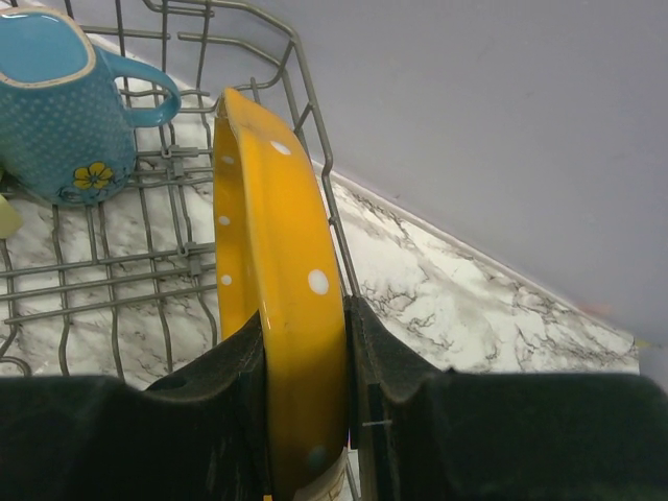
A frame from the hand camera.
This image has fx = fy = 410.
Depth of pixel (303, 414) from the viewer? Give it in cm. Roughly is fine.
Around 10 cm.
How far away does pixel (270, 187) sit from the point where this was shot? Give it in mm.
Roughly 116 mm.
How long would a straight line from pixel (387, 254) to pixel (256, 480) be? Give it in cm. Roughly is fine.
Around 32 cm, point to point.
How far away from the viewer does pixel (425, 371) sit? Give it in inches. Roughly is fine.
That's 3 in.
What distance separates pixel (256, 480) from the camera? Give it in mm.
Somewhere near 84 mm.
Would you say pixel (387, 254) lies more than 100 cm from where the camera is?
no
